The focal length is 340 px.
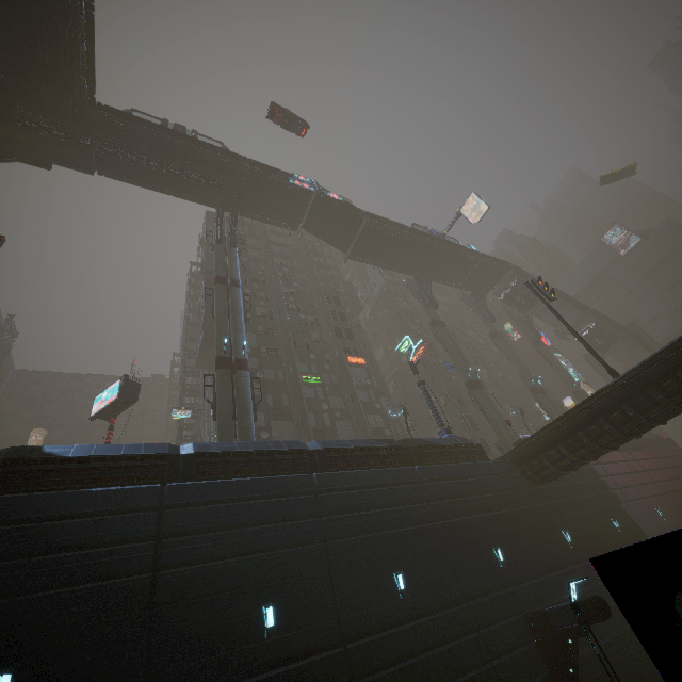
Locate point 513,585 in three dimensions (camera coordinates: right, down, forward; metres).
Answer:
(8.23, 11.70, 16.31)

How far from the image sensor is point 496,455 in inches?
1442

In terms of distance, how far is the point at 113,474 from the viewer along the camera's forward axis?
40.9 feet

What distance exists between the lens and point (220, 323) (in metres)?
25.4

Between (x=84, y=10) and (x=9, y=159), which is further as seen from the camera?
(x=9, y=159)

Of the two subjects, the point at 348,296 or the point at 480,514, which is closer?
the point at 480,514

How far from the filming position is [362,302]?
59656 millimetres

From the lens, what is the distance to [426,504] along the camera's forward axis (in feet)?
55.3

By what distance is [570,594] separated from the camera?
1098 cm

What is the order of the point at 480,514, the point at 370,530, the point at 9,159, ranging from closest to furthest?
the point at 370,530, the point at 480,514, the point at 9,159

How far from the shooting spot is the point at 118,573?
34.1ft

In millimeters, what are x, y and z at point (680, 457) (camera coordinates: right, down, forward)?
(32970, 11335, 33125)

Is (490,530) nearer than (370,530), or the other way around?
(370,530)

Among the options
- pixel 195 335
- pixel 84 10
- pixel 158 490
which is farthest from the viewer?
pixel 195 335

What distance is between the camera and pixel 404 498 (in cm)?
1656

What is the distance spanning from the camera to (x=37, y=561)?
983cm

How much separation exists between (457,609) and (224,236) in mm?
34076

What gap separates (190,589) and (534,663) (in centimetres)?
1397

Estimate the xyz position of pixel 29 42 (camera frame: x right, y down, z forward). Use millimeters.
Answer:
(-21352, -20476, 23359)

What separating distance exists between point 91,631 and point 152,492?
380 cm

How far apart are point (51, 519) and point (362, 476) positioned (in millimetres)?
11641

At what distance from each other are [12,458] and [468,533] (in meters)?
19.0

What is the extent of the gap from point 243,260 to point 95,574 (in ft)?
119
